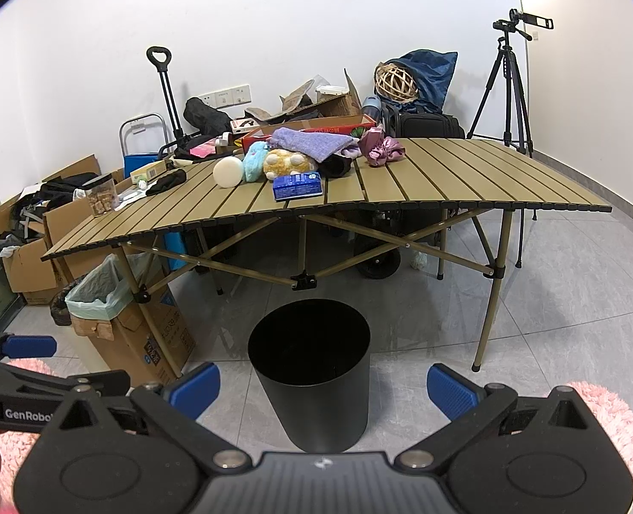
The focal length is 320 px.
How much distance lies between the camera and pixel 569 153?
2.034 m

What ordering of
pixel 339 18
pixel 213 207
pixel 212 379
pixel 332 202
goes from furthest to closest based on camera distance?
pixel 339 18 → pixel 213 207 → pixel 332 202 → pixel 212 379

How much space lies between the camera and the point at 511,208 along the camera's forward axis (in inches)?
18.11

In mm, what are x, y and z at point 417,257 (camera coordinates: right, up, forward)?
(373, 4, 1136)

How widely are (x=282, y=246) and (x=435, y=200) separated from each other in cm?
106.3

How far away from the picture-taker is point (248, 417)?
2.288 ft

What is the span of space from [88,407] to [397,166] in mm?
631

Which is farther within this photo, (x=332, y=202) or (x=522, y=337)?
(x=522, y=337)

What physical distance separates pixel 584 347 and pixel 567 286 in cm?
33.2

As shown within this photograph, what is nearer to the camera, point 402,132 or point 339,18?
point 402,132

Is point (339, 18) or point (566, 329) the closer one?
point (566, 329)

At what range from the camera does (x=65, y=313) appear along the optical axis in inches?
27.71

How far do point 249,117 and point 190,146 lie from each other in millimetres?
262

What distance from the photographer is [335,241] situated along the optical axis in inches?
55.86

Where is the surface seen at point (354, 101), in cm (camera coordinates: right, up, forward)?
(13.3, 57.6, 106.6)

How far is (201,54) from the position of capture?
1.258 m

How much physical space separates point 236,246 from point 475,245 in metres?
1.105

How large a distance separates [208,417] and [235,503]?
0.807m

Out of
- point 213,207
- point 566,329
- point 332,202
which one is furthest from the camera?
point 566,329

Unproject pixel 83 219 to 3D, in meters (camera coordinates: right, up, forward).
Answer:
(-0.909, 0.173, 0.993)

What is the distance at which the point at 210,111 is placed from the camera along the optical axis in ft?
4.324

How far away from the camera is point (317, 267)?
49.46 inches

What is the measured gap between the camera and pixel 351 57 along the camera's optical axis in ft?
4.152
